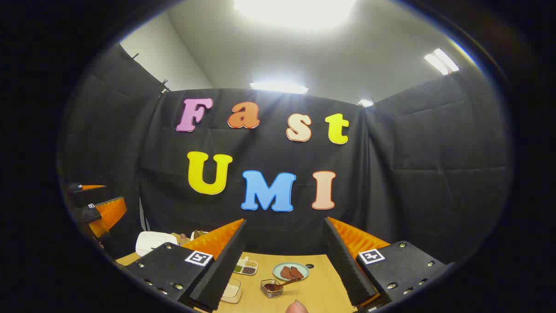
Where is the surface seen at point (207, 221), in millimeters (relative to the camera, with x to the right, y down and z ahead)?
(-503, 516, 867)

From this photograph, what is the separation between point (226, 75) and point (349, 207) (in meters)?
3.234

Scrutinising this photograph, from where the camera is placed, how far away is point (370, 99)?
279.4 centimetres

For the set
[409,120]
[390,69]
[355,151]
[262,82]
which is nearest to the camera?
[409,120]

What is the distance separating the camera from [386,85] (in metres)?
2.063

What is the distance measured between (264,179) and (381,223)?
867mm

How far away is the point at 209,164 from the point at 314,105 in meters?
0.942

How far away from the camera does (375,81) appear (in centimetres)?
210.5

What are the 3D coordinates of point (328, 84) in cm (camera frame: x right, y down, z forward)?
(102.1, -169.1, 259.2)

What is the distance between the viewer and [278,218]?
92.1 cm

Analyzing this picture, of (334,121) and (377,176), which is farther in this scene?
(334,121)

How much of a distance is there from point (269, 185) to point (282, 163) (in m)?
0.184

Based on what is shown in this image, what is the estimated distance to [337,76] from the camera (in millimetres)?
2276

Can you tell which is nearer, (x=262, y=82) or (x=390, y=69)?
(x=390, y=69)

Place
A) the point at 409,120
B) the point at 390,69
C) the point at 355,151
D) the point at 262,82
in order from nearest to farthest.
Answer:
the point at 409,120 < the point at 355,151 < the point at 390,69 < the point at 262,82

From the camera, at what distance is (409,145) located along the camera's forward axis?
617mm

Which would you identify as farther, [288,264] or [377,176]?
[377,176]

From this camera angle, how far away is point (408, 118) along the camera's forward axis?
649 millimetres

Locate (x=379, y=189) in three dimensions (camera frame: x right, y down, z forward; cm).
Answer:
(66.7, 25.1, 79.7)

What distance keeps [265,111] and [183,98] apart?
741 millimetres

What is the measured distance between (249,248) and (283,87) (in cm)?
307.0

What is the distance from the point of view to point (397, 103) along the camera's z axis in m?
0.749

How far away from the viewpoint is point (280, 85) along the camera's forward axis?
2799 mm
